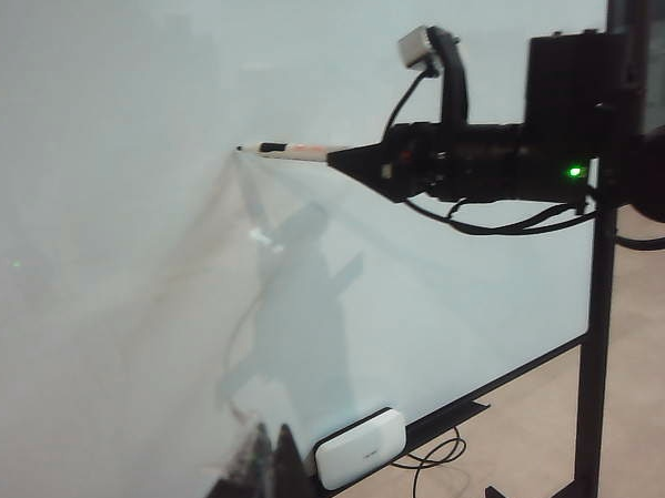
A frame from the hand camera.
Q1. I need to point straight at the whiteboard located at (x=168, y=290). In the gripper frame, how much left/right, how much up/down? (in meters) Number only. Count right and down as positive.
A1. [-0.144, 0.205]

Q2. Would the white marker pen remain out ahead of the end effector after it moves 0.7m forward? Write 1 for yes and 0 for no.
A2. 0

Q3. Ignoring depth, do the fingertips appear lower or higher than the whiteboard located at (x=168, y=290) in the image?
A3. lower

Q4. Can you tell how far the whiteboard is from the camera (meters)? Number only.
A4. 0.498

